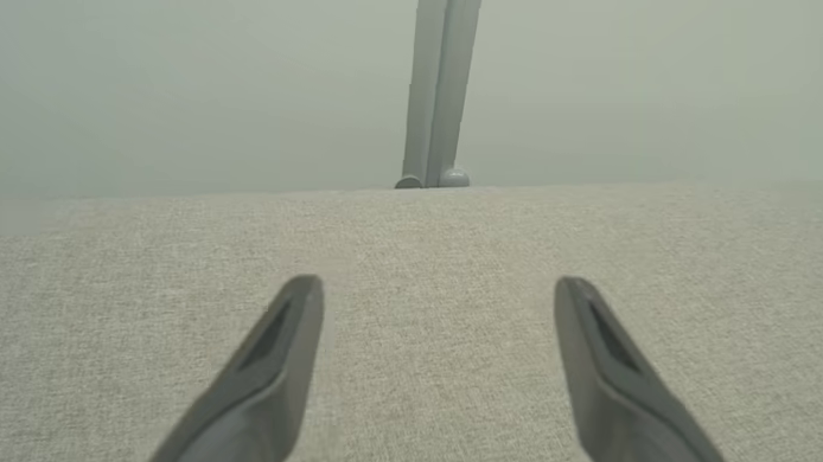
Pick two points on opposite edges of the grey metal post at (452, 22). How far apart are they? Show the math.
Real size ~ 7.0 cm
Edge pixels: (416, 18), (477, 25)
Size in the image = sqrt((477 - 416)**2 + (25 - 18)**2) = 61 px
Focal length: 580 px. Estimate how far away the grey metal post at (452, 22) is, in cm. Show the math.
Depth = focal length * real size / size in the image = 580 * 7.0 / 61 = 66.6 cm
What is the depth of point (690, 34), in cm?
70.8
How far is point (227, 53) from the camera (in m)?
0.570
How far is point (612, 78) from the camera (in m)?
0.720
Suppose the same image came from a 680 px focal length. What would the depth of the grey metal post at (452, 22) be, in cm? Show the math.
Depth = focal length * real size / size in the image = 680 * 7.0 / 61 = 78.0 cm
